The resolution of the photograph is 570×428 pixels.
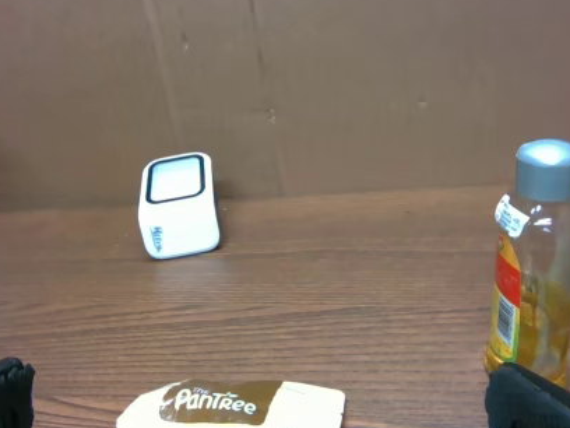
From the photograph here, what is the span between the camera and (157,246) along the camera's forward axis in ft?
1.72

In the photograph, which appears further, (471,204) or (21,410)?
(471,204)

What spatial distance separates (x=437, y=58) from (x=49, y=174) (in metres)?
0.61

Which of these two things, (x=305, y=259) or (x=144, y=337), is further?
(x=305, y=259)

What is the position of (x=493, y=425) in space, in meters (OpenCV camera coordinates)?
(0.043, 0.044, 0.094)

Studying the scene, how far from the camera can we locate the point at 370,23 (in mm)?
537

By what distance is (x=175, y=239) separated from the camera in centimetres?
52.1

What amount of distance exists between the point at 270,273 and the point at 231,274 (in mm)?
44

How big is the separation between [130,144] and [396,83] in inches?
15.33

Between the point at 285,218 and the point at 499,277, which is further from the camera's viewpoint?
the point at 285,218

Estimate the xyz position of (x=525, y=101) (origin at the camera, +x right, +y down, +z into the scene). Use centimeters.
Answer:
(28.3, -13.2, 54.0)

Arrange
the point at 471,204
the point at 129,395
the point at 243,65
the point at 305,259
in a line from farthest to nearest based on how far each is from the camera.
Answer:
the point at 243,65
the point at 471,204
the point at 305,259
the point at 129,395

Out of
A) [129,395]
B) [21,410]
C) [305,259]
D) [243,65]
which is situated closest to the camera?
[21,410]

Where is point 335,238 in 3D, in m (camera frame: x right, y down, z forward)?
(0.058, 0.028, 0.523)

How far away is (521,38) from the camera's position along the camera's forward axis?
513 millimetres

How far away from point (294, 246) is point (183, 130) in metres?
0.25

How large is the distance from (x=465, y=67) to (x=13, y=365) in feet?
1.84

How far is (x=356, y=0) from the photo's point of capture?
0.53 m

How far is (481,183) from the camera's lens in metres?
0.59

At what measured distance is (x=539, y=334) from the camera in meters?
0.27

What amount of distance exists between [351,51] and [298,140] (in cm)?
13.3

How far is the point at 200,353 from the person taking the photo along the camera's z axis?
37.8 cm

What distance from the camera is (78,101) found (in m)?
0.66
